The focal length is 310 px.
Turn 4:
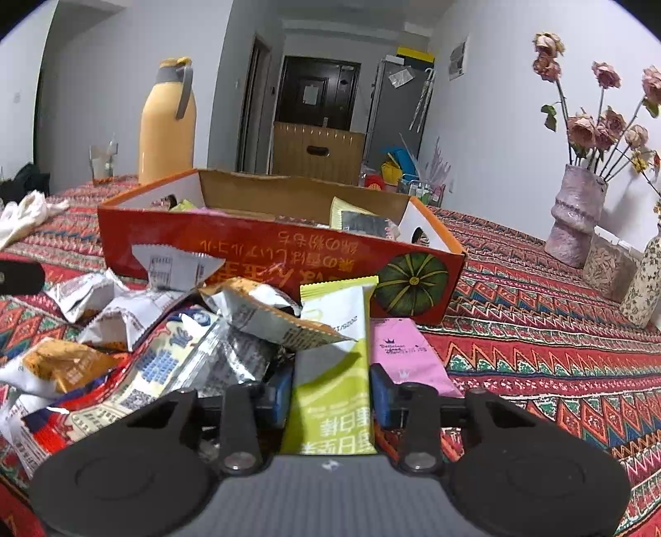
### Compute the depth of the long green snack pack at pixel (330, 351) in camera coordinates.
Roughly 14.2 cm

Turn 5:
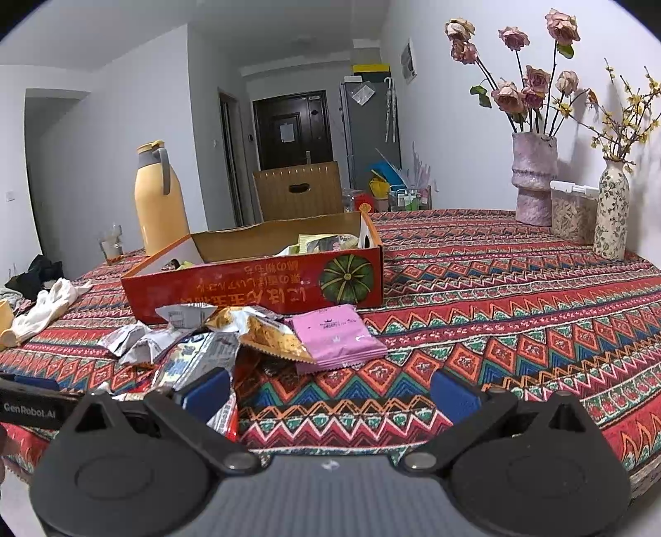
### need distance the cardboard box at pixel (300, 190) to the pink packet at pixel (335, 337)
Roughly 120.1 cm

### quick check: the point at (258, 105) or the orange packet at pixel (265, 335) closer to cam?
The orange packet at pixel (265, 335)

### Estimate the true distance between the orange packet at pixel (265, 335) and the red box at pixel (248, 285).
Roughly 9.8 cm

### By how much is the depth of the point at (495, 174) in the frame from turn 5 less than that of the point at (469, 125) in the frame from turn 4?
50.1 cm

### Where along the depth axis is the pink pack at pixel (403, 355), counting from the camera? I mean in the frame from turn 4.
Roughly 18.3 cm

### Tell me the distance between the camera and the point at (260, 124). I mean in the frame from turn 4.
Roughly 377.7 cm

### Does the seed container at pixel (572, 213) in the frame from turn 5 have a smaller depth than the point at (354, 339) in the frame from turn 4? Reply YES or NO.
NO

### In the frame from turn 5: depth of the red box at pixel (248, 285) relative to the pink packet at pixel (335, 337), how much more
Roughly 6.6 cm

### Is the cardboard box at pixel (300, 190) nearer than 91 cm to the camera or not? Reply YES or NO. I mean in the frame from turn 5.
NO

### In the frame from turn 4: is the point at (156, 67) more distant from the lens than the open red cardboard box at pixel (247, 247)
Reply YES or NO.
YES

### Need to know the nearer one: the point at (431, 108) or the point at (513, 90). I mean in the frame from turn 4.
The point at (513, 90)

